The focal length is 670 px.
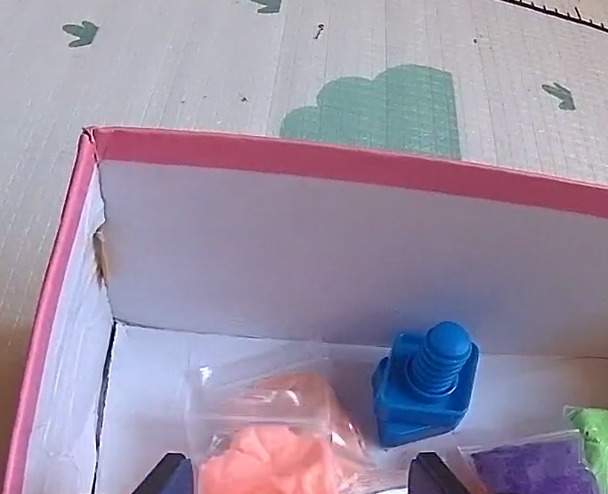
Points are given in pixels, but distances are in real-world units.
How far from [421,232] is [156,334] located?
0.363ft

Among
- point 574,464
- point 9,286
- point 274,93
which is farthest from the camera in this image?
point 274,93

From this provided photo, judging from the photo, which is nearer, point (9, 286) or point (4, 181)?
point (9, 286)

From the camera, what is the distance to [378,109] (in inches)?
13.81

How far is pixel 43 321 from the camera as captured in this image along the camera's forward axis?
14.0 centimetres

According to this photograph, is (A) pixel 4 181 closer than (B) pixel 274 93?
Yes

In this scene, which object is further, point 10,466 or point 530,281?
point 530,281

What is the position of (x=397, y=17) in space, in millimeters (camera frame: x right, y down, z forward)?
(59, -147, 406)

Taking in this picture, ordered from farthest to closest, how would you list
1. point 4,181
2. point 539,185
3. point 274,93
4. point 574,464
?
point 274,93 → point 4,181 → point 574,464 → point 539,185

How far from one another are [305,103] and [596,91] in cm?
20.2

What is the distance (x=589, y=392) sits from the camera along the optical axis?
264 millimetres

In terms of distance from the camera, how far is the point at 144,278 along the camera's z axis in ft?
0.73

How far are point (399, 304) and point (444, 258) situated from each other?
3.1 cm

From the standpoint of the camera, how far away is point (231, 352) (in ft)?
0.82

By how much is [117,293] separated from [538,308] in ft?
0.50

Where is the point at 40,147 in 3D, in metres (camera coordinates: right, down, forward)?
(-0.126, -0.050, 0.302)

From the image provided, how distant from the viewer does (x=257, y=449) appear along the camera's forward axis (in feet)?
0.68

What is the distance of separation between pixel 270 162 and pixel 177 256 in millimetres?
53

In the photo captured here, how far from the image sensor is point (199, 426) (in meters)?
0.23

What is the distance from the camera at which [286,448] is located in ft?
0.69

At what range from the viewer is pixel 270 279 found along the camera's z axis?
223mm

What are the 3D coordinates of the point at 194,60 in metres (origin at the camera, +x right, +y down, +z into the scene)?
(-0.059, -0.103, 0.352)

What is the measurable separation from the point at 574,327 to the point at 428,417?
0.07 metres
